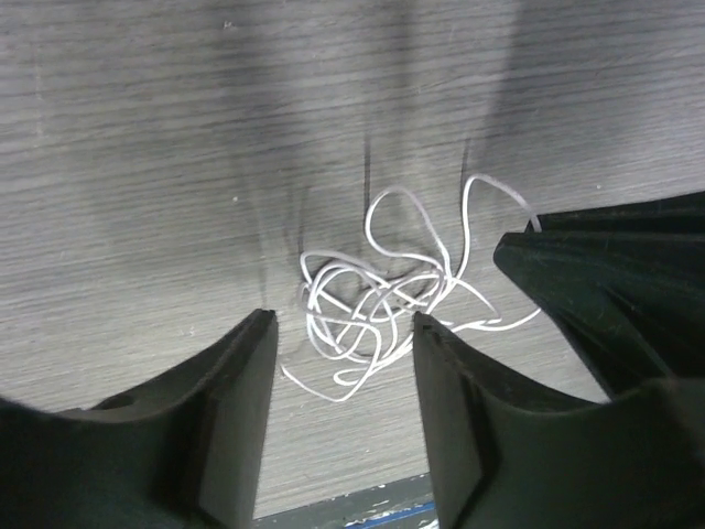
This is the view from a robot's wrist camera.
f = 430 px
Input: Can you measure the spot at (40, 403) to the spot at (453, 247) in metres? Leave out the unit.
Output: 0.182
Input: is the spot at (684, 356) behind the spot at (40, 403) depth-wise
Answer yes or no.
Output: No
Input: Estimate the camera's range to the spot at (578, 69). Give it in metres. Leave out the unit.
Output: 0.142
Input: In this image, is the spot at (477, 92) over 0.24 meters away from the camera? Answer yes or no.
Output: No
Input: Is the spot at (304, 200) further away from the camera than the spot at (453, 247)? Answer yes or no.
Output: No
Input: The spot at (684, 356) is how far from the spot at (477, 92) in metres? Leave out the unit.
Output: 0.094
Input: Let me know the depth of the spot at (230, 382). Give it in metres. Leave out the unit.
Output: 0.091
